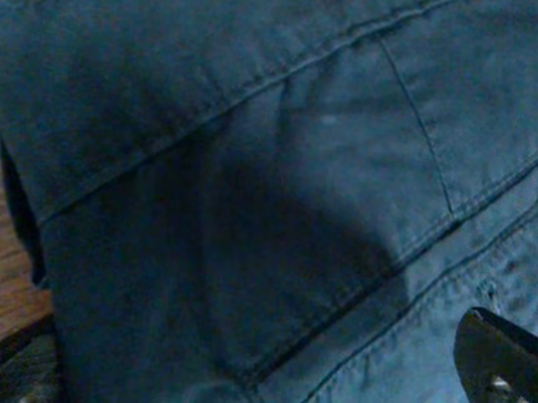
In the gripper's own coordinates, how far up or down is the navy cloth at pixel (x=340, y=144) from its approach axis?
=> 3.5 cm up
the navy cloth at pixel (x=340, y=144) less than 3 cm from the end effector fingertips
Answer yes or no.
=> No
